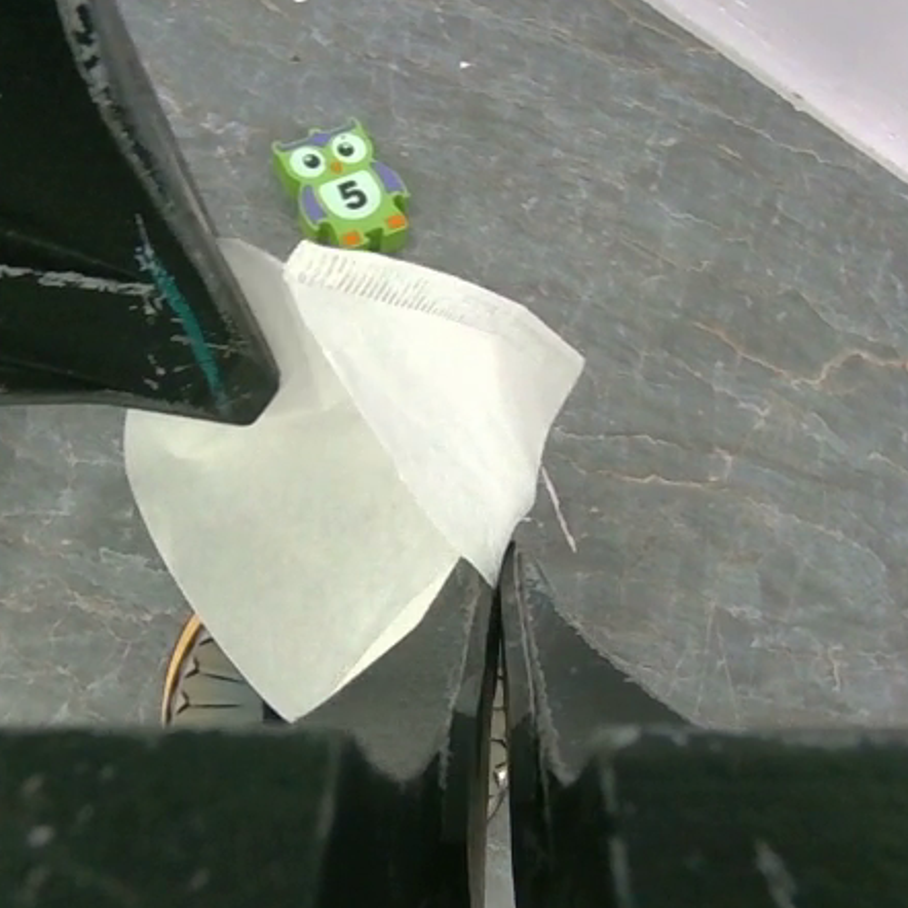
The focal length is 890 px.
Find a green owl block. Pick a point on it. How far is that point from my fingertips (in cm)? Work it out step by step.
Where the fingertips would meet: at (497, 569), depth ~ 15.0 cm
Green owl block: at (346, 187), depth ~ 44.1 cm
Ahead = object depth - fingertip depth = 44.1 - 15.0 = 29.1 cm
Right of the fingertips ~ -7.9 cm
Down from the fingertips ~ -15.7 cm
Distance = sqrt(ahead**2 + right**2 + down**2) = sqrt(29.1**2 + (-7.9)**2 + (-15.7)**2) = 34.0 cm
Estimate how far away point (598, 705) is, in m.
0.082
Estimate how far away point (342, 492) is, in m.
0.158
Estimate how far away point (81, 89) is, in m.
0.105
